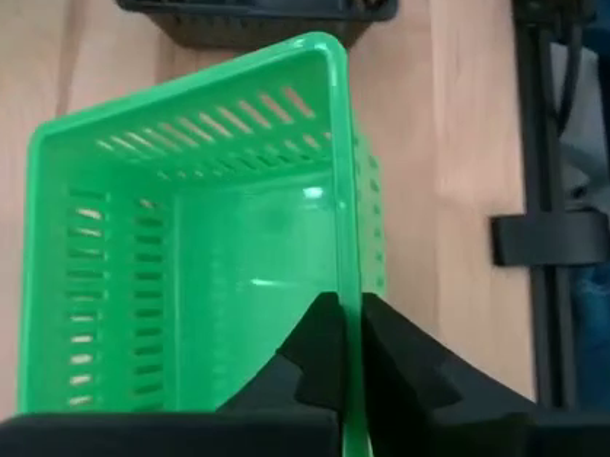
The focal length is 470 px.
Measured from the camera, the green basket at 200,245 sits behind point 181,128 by 41 mm.
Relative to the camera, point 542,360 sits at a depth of 222 mm.
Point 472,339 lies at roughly 221 mm from the camera.
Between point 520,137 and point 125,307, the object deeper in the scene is point 520,137.
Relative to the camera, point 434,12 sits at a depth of 248 mm.
